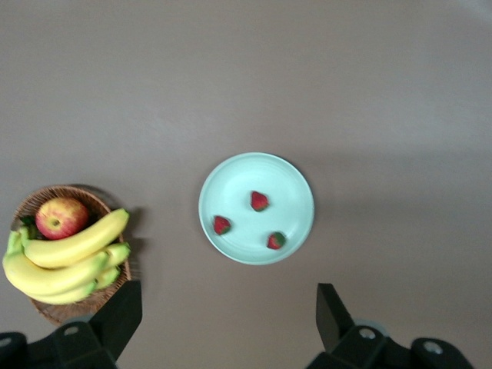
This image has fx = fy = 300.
Operator: Along the tool's pointing axis, how far past the tip is the mint-green plate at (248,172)?
a. 76.6 cm
b. 18.1 cm
c. 157.4 cm
d. 37.3 cm
Robot: d. 37.3 cm
Operator: in my own camera frame should I move up or down so I'm pointing straight at the mint-green plate
a. up
b. down
Robot: a. up
Operator: In this picture, the mint-green plate is left of the gripper or right?
a. left
b. right
Robot: b. right
Operator: Would the red-yellow apple remain out ahead of the end effector after it moves 19 cm forward?
a. Yes
b. No
Robot: a. Yes
Operator: Which way should the end effector shift to line up with the red-yellow apple, left or right?
a. left
b. right
Robot: a. left
Operator: Along the direction of approach, how far does the red strawberry at (260,204) lie ahead of the tips?
a. 35.0 cm
b. 12.0 cm
c. 20.5 cm
Robot: a. 35.0 cm
